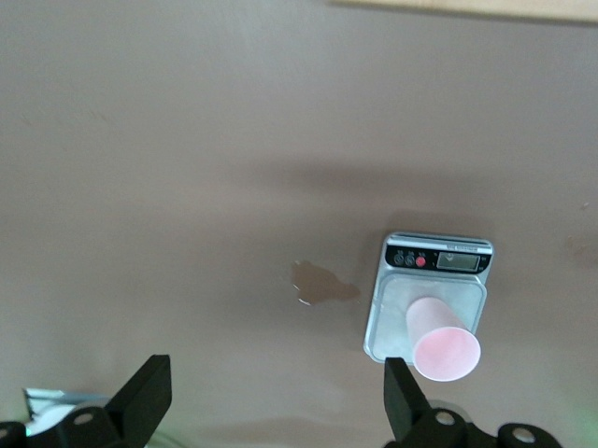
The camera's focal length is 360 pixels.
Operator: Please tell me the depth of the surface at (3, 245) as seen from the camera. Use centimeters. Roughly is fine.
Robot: 51 cm
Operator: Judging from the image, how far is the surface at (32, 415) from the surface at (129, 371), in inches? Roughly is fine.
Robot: 8 in
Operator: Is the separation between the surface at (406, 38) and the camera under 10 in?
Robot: no
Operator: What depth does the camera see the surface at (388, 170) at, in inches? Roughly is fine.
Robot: 18 in
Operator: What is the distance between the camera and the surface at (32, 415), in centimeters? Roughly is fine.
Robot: 62 cm
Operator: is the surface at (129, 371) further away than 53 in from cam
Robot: no
